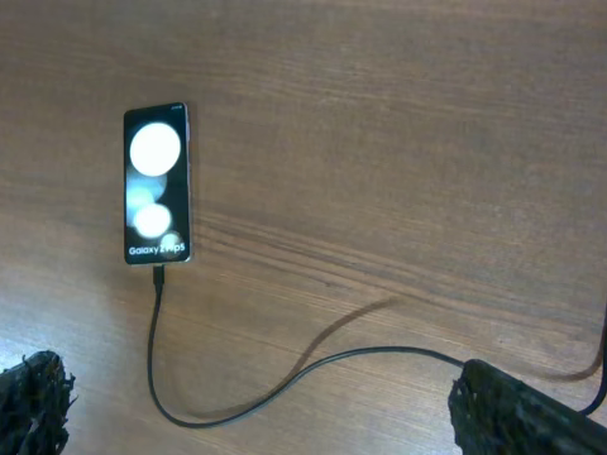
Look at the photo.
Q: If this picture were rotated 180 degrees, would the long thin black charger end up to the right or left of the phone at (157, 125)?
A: left
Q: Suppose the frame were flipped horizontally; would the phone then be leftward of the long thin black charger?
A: no
